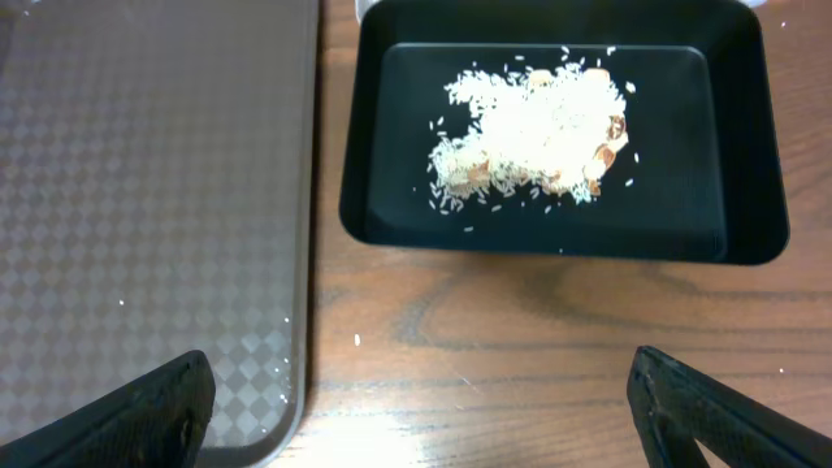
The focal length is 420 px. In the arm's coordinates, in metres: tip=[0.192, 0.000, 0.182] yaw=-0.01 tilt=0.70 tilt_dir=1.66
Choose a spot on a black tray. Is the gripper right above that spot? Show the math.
Black tray: at (700, 209)
Going straight down, the gripper lands at: (436, 360)
Gap right in the image ~ 0.183 m
Gap up in the image ~ 0.101 m
Image right, in the arm's axes = (cos(yaw), sin(yaw)) = (cos(-0.01), sin(-0.01)) = (1.000, -0.010)
Image up, in the arm's axes = (-sin(yaw), cos(yaw)) = (0.010, 1.000)
Move = gap right * image right + gap up * image up = 0.183 * (1.000, -0.010) + 0.101 * (0.010, 1.000) = (0.184, 0.099) m
Goal = tip + move = (0.192, 0.000) + (0.184, 0.099) = (0.376, 0.099) m
Distance to move = sqrt(0.184**2 + 0.099**2) = 0.209 m
Lined up (within 0.02 m)? 0.209 >= 0.02, so no
